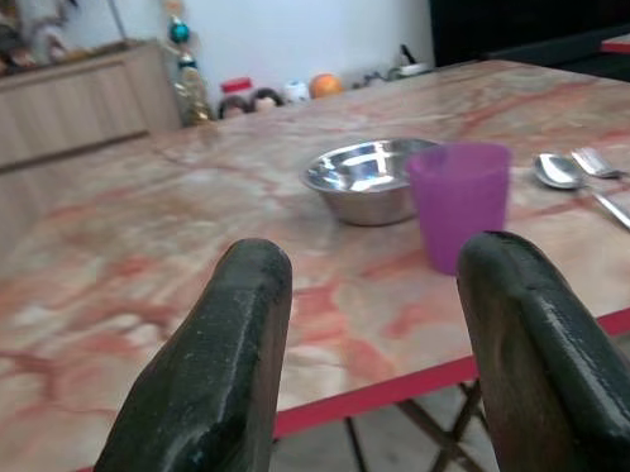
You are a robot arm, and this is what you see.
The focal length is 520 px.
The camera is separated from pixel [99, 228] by 24.7 in.
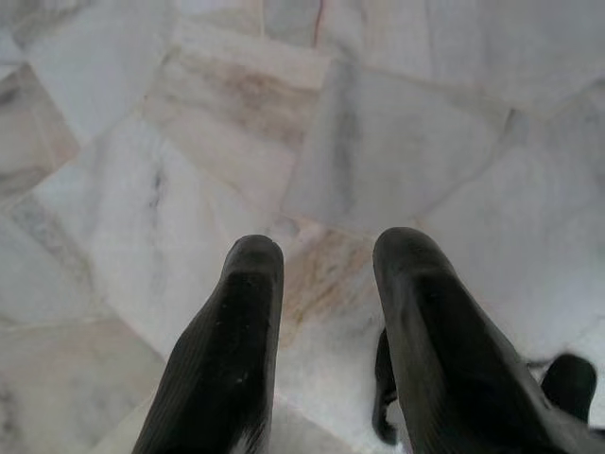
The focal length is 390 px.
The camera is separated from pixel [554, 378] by 24.1 in.
